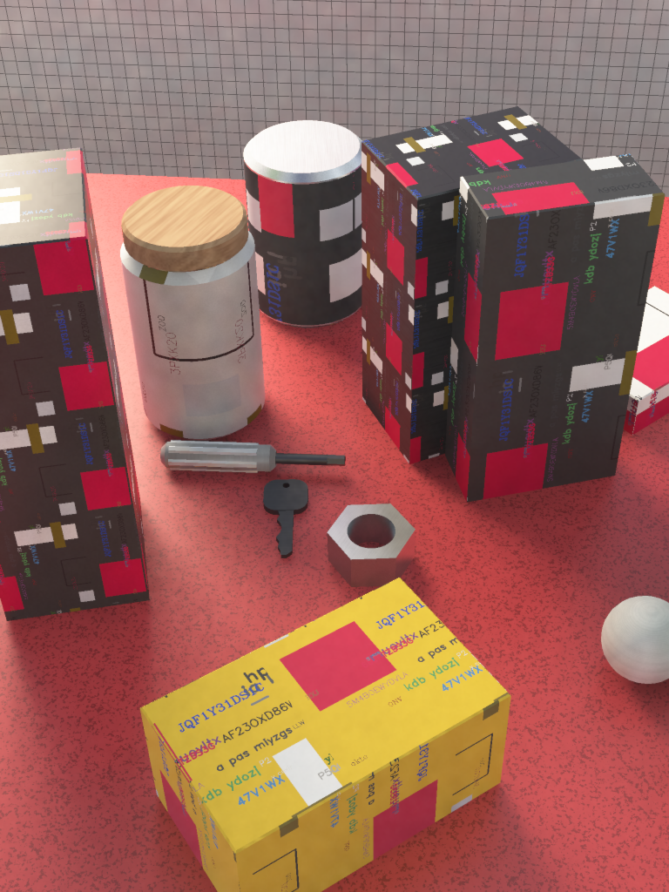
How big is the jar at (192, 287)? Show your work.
Real size ~ 14.0 cm
Endpoints: (178, 187), (214, 438)
Apparent size = sqrt((214 - 178)**2 + (438 - 187)**2) = 254 px
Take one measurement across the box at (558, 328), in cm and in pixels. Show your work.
Real size ~ 9.3 cm
Endpoints: (452, 323), (640, 333)
Apparent size = sqrt((640 - 452)**2 + (333 - 323)**2) = 188 px
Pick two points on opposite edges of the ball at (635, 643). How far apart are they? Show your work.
Real size ~ 3.8 cm
Endpoints: (635, 597), (635, 681)
Apparent size = 681 - 597 = 84 px
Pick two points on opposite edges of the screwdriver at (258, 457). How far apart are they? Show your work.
Real size ~ 10.1 cm
Endpoints: (160, 454), (345, 460)
Apparent size = sqrt((345 - 160)**2 + (460 - 454)**2) = 185 px
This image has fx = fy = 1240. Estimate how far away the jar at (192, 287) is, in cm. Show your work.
Distance from the camera = focal length * real size / apparent size = 1240 * 14.0 / 254 = 68.3 cm
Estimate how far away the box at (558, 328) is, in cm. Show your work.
Distance from the camera = focal length * real size / apparent size = 1240 * 9.3 / 188 = 61.3 cm
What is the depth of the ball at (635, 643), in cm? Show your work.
Distance from the camera = focal length * real size / apparent size = 1240 * 3.8 / 84 = 56.1 cm
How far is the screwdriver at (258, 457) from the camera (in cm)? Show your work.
Distance from the camera = focal length * real size / apparent size = 1240 * 10.1 / 185 = 67.7 cm
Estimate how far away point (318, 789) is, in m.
0.465
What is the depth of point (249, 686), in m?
0.502
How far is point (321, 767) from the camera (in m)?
0.472
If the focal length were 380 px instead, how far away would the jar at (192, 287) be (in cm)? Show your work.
Distance from the camera = focal length * real size / apparent size = 380 * 14.0 / 254 = 20.9 cm
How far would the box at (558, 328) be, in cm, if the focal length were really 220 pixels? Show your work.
Distance from the camera = focal length * real size / apparent size = 220 * 9.3 / 188 = 10.9 cm
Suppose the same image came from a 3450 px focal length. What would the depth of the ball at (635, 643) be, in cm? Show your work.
Distance from the camera = focal length * real size / apparent size = 3450 * 3.8 / 84 = 156.1 cm
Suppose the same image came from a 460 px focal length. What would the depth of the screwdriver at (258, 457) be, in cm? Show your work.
Distance from the camera = focal length * real size / apparent size = 460 * 10.1 / 185 = 25.1 cm
